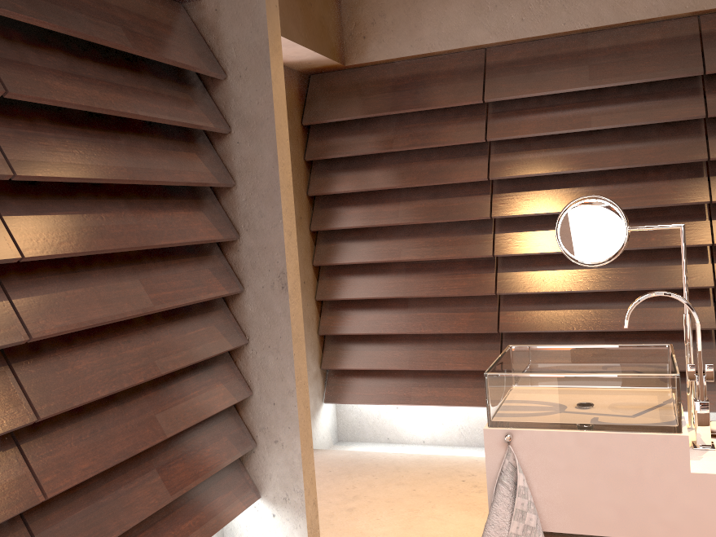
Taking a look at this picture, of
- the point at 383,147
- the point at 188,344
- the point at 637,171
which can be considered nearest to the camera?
the point at 188,344

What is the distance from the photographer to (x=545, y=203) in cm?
346

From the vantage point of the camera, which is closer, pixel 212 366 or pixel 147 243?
pixel 147 243

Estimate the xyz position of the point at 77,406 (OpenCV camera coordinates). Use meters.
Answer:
(-0.70, 0.35, 1.83)

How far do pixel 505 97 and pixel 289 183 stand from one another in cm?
140

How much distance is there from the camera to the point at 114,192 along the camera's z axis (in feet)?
6.93

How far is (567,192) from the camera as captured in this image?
3.45 m

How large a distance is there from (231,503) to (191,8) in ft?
5.73

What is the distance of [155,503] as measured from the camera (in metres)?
2.10

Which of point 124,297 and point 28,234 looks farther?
point 124,297

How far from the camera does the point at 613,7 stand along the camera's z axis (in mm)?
3326

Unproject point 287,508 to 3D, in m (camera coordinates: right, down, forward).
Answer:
(-0.25, 0.86, 2.62)

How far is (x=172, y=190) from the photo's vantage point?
238 centimetres

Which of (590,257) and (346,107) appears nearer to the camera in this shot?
(590,257)

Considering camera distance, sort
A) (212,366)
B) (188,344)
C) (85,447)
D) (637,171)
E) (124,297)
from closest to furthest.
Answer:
(85,447)
(124,297)
(188,344)
(212,366)
(637,171)

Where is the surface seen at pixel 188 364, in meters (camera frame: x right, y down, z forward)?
(-0.53, 0.30, 2.26)

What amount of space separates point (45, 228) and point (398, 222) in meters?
2.17

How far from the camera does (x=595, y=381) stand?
155 cm

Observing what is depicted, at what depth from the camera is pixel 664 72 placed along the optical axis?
3.21m

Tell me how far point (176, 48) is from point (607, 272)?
7.21ft

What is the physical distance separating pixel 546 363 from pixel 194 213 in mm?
1238

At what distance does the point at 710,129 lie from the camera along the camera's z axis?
3.22 meters

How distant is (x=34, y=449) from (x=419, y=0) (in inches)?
111
